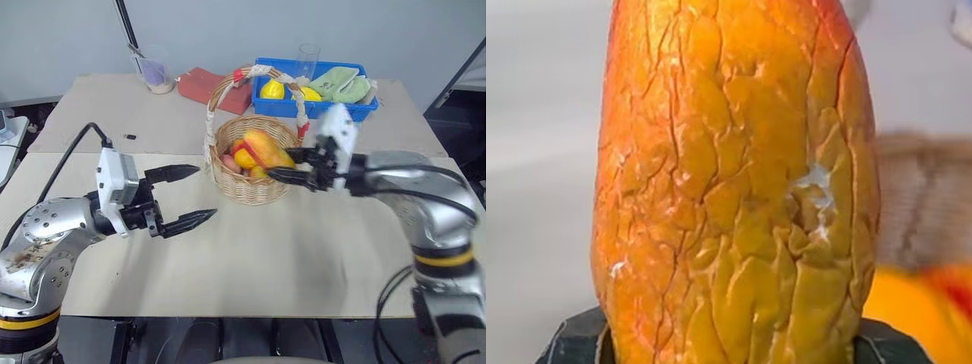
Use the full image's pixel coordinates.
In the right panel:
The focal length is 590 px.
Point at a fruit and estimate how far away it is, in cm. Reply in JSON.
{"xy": [729, 246], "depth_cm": 7.1}
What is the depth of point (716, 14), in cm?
7.6
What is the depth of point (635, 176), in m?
0.07
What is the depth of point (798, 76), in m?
0.07
